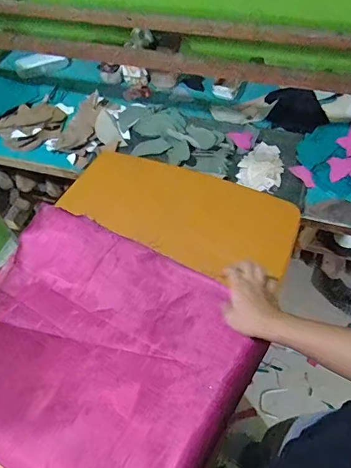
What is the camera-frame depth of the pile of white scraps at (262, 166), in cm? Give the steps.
Edges: (261, 142), (261, 191)
Real span across the view ~ 11.9 cm
Apparent span = 191 - 142 = 49 px
Focal length ~ 410 px
Depth = focal length * real span / apparent span = 410 * 11.9 / 49 = 99.6 cm
